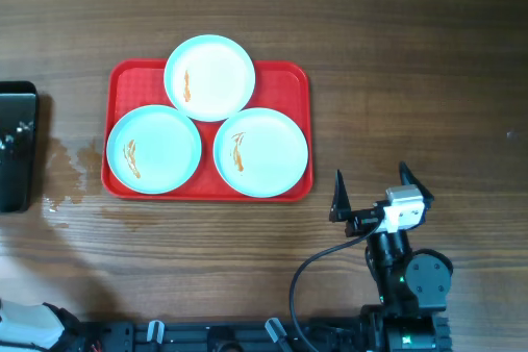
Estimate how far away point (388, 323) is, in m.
0.644
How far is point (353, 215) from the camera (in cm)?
68.6
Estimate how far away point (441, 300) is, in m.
0.578
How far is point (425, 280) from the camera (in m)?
0.586
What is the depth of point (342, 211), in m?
0.689
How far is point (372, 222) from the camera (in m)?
0.682
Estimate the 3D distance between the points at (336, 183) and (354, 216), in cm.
7.4
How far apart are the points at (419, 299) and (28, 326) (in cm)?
48.2
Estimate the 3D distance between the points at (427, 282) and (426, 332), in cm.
9.4
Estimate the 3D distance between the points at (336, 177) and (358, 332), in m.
0.234
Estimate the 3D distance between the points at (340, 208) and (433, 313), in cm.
18.7
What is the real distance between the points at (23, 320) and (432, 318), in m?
0.540
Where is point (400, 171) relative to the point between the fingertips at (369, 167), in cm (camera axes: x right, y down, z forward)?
4.9, 0.7, -0.1
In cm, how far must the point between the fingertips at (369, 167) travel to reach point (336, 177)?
5.4
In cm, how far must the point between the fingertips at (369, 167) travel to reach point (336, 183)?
5.7
